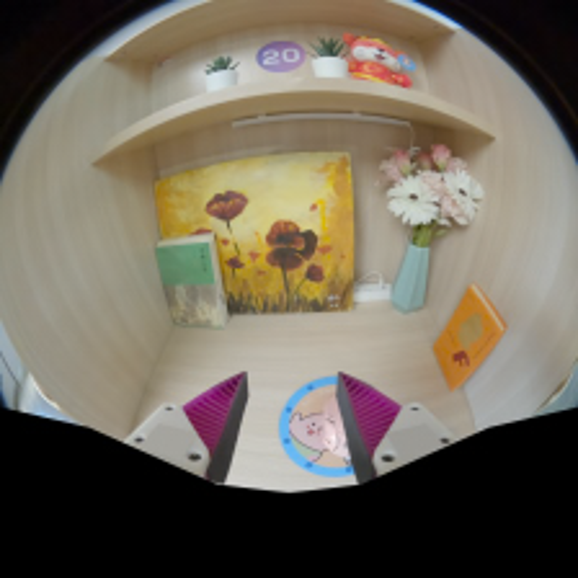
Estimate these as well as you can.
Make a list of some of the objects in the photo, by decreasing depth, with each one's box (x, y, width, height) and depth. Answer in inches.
- white power strip: [354, 281, 38, 21]; 24.2 in
- green and white book: [155, 232, 72, 96]; 20.4 in
- light blue vase: [392, 243, 39, 69]; 19.8 in
- yellow flower painting: [155, 152, 199, 160]; 19.8 in
- pink and white flower: [379, 160, 24, 23]; 15.6 in
- pink and white flower: [392, 150, 21, 28]; 14.1 in
- pink and white flower: [415, 152, 19, 18]; 14.0 in
- round blue pig coaster: [279, 377, 75, 100]; 13.9 in
- pink and white flower: [439, 194, 31, 33]; 13.3 in
- pink and white flower: [418, 170, 28, 31]; 12.9 in
- orange book: [434, 284, 72, 106]; 12.2 in
- pink and white flower: [446, 157, 21, 16]; 12.1 in
- pink and white flower: [431, 144, 21, 26]; 11.9 in

